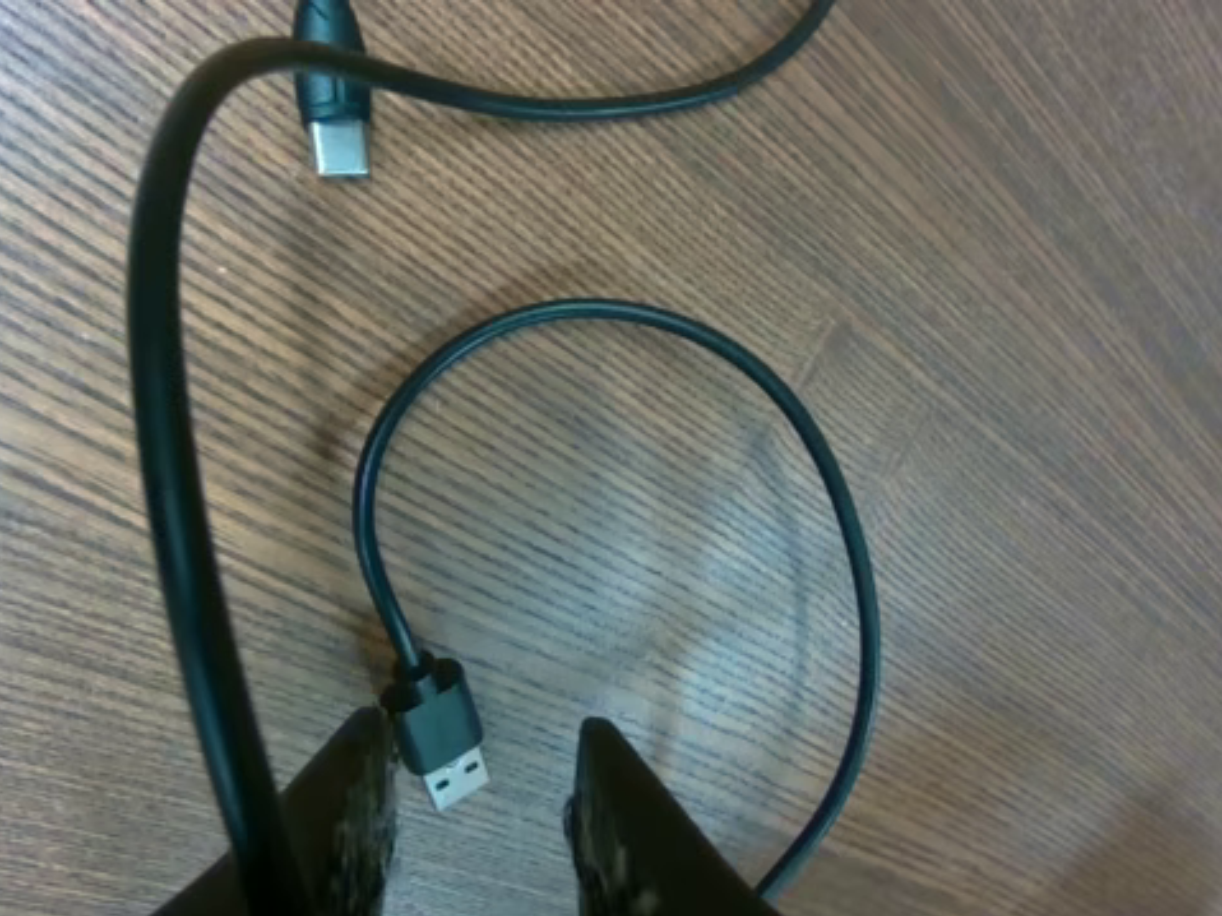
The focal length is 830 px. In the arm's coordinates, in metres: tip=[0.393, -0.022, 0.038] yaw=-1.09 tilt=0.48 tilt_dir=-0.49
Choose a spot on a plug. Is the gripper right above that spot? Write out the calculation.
Plug: pixel (427, 700)
Spot straight below the gripper: (375, 613)
Offset right in the picture ≈ 0.008 m
Offset up in the picture ≈ -0.015 m
Picture right, in the arm's axes = (cos(yaw), sin(yaw)) = (cos(-1.09), sin(-1.09)) = (0.462, -0.887)
Picture up, in the arm's axes = (-sin(yaw), cos(yaw)) = (0.887, 0.462)
Move = offset right × picture right + offset up × picture up = 0.008 × (0.462, -0.887) + (-0.015) × (0.887, 0.462) = (-0.010, -0.014) m
Goal = tip + move = (0.393, -0.022) + (-0.010, -0.014) = (0.383, -0.036) m
Distance to move = √((-0.010)² + (-0.014)²) = 0.017 m
Lined up (within 0.02 m)? 0.017 < 0.02, so yes
